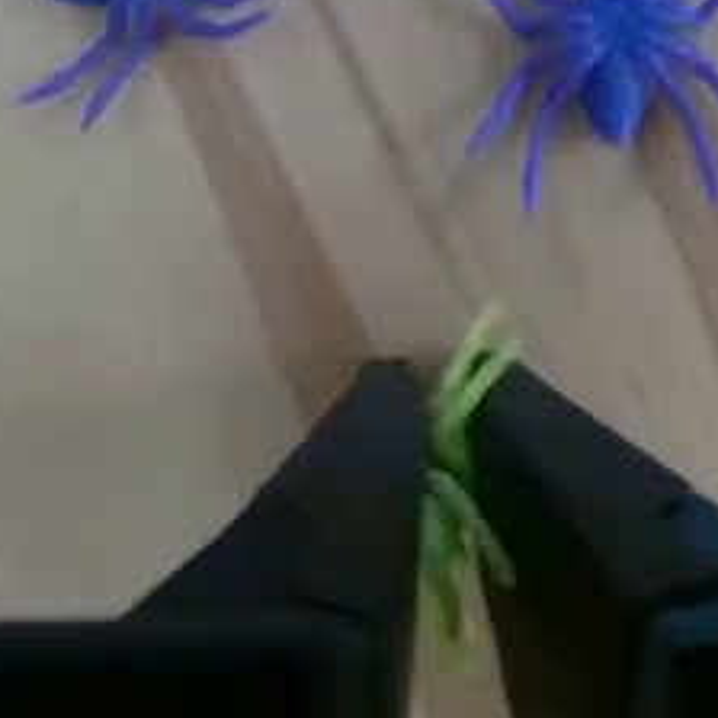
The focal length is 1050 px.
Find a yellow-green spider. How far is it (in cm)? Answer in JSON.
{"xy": [456, 447], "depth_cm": 10.4}
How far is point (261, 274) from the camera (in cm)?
11.3
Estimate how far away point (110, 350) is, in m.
0.116
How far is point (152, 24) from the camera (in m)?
0.110
